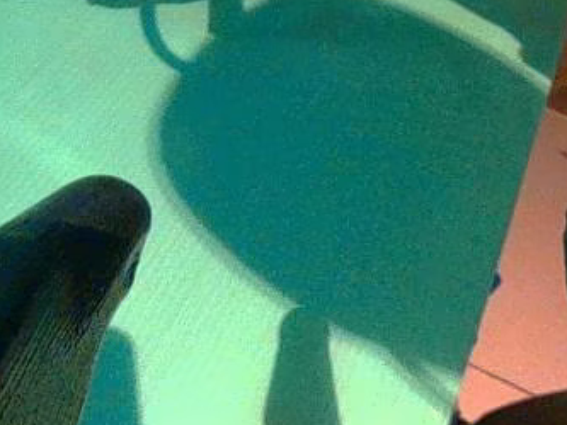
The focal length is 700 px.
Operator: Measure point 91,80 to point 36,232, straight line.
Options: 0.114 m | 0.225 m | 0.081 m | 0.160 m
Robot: 0.160 m
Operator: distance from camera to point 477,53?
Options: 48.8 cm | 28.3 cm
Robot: 28.3 cm
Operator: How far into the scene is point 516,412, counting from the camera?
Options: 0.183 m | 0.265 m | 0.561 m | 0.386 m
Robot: 0.386 m
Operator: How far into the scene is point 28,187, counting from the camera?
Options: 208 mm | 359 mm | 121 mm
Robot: 208 mm
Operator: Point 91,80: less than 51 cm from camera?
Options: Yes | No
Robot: Yes
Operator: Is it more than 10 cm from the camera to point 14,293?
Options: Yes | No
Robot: No
